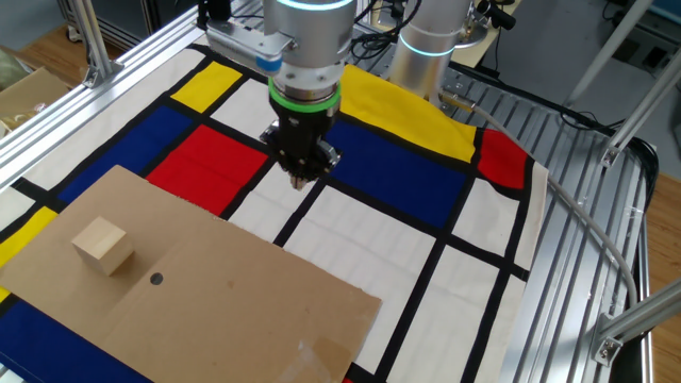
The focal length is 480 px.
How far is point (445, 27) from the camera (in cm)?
96.3
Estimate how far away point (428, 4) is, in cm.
93.9
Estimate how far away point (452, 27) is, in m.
0.97
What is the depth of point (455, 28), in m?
0.97
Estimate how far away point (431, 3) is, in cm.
93.5
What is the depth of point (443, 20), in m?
0.95
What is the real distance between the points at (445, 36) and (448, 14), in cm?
5.1
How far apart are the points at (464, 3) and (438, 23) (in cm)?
5.9
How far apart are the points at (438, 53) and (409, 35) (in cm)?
7.3
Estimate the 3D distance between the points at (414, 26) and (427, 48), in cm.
5.3
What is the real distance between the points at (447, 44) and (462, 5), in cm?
8.7
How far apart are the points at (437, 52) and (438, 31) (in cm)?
5.3
